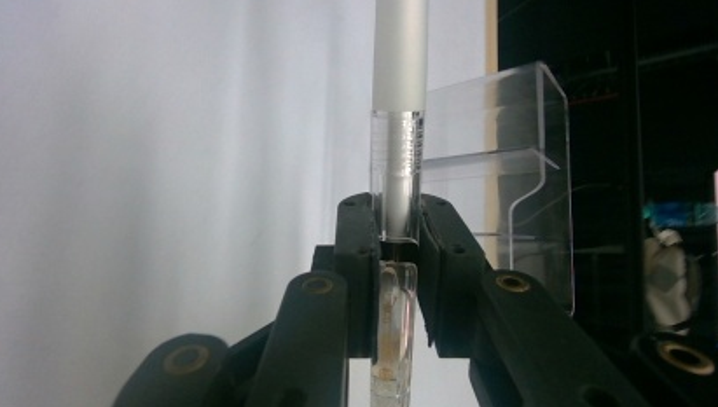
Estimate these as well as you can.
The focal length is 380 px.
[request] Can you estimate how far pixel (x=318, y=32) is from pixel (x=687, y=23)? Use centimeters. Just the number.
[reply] 195.0
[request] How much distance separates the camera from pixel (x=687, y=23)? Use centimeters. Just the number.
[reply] 150.3
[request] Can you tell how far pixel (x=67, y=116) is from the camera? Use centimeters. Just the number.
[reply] 11.8
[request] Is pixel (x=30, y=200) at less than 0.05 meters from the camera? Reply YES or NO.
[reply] NO
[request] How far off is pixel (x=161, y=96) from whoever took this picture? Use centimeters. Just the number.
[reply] 14.1
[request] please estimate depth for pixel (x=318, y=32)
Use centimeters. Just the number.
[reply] 21.1
